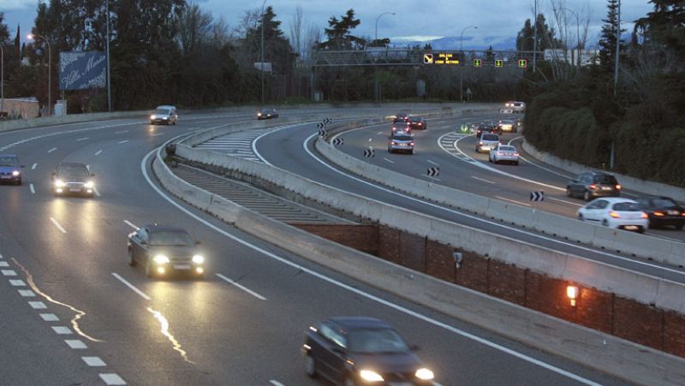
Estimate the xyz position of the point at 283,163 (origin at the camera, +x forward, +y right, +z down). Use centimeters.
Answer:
(5828, -368, -188)

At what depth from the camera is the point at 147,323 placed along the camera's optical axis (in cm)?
1889

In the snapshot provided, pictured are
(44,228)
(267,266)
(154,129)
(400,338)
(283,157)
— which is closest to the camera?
(400,338)

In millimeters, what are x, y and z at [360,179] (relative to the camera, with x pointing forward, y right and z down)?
(52062, 1032, -768)

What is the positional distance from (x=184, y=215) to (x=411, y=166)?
25.5m

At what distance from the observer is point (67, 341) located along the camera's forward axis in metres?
17.1

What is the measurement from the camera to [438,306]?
21.4 meters

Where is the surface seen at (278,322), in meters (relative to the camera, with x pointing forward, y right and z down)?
(19.64, -1.35, 2.73)

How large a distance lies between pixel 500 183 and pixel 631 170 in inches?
373

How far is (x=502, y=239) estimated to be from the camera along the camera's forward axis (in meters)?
27.8

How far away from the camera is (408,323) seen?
66.2 ft

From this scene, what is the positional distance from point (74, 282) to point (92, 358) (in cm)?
763

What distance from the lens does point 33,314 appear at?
19.4m

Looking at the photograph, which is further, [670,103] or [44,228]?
[670,103]

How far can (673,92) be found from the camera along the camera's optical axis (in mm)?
53656

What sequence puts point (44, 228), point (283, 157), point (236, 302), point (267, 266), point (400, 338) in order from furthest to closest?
point (283, 157) > point (44, 228) > point (267, 266) > point (236, 302) > point (400, 338)

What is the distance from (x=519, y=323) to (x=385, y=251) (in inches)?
651

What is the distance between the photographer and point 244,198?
143 ft

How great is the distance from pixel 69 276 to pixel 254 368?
32.3 ft

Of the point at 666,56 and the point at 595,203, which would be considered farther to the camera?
the point at 666,56

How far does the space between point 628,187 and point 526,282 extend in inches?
1261

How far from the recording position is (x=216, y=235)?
32000 mm

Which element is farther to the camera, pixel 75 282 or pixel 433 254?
pixel 433 254
